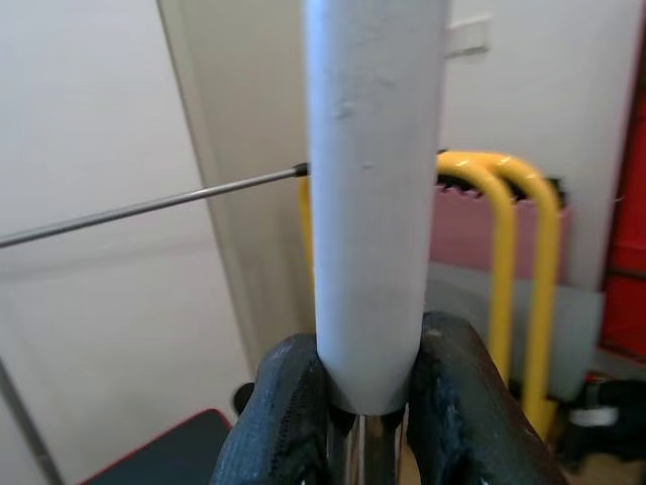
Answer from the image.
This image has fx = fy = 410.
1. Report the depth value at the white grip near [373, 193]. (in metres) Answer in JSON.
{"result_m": 0.064}
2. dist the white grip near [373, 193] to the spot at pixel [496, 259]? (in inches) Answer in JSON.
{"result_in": 31.6}
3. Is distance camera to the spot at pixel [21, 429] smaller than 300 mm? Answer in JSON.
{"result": false}
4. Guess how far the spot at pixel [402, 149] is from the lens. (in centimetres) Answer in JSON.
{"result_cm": 6.2}
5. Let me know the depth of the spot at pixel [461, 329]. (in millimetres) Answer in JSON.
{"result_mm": 80}
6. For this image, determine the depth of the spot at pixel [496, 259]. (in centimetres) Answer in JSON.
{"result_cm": 79.6}
